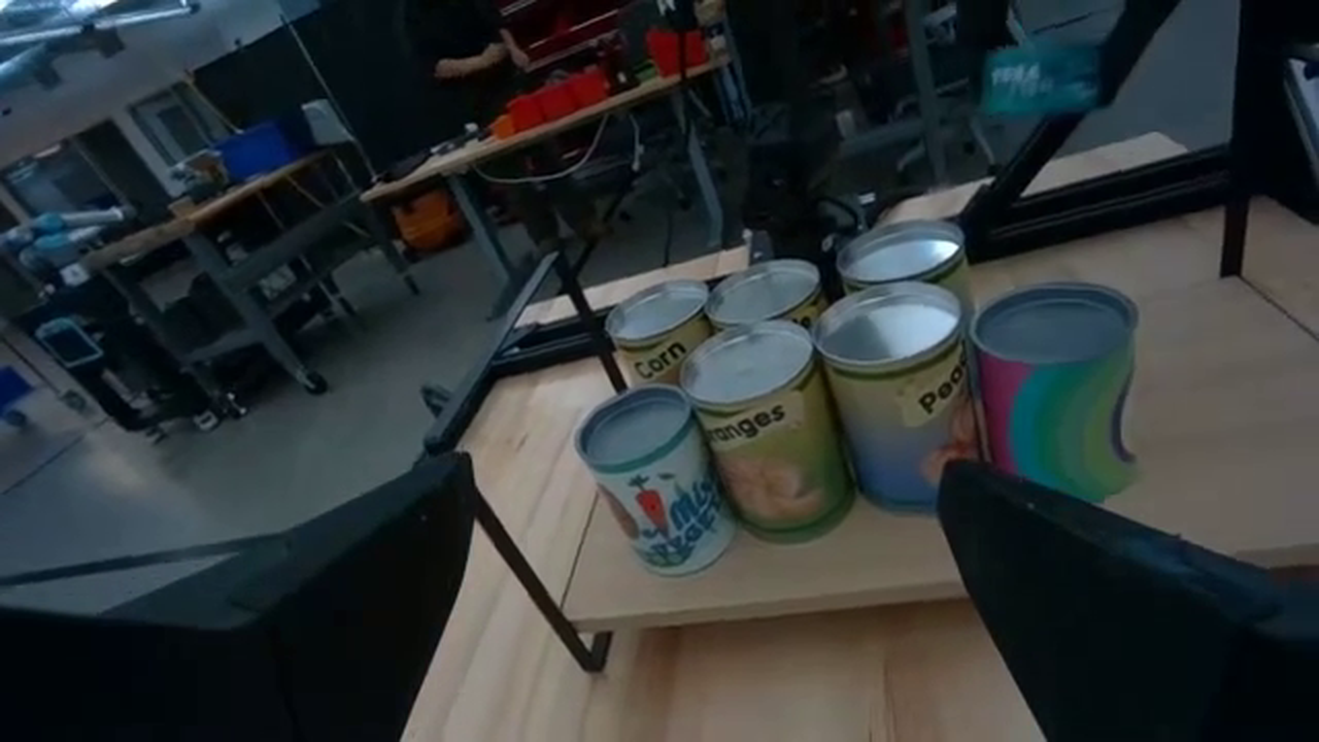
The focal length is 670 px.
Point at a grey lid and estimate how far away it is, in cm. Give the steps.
Position in the image: (753, 357)
Opposite edges: (683, 383), (810, 341)
Apparent size = √((810 − 683)² + (383 − 341)²) = 134 px
Physical size ≈ 6.5 cm
Distance = focal length × physical size / apparent size = 670 × 6.5 / 134 = 32.5 cm
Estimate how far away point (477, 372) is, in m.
0.752
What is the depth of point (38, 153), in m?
4.235
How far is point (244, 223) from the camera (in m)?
3.554
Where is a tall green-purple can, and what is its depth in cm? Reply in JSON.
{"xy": [1056, 330], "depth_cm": 29.2}
